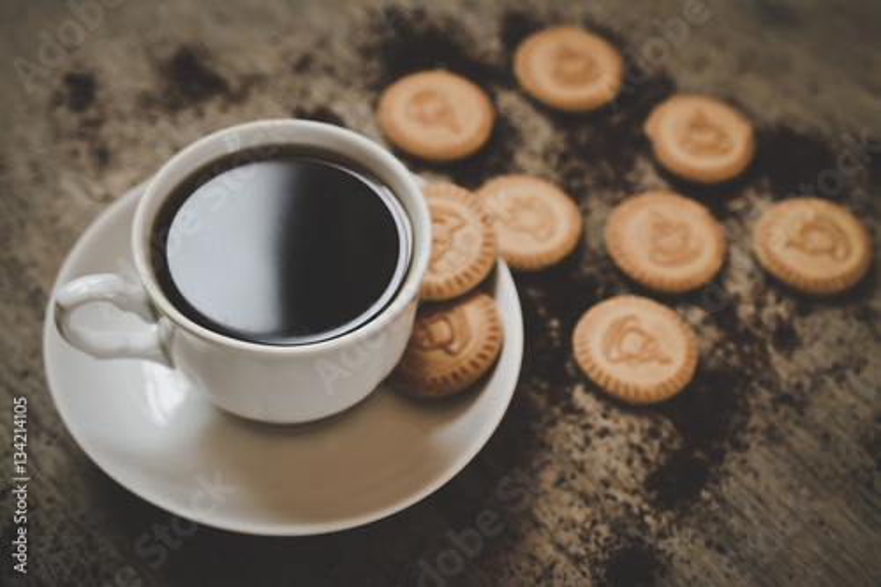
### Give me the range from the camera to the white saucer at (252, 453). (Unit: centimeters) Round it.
roughly 32 centimeters

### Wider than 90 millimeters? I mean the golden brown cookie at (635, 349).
nope

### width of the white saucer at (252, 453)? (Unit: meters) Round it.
roughly 0.13 meters

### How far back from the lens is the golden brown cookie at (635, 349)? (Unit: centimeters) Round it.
roughly 38 centimeters

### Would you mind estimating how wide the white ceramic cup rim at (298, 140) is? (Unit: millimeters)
roughly 86 millimeters

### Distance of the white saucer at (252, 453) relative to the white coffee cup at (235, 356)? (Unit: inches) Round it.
roughly 2 inches

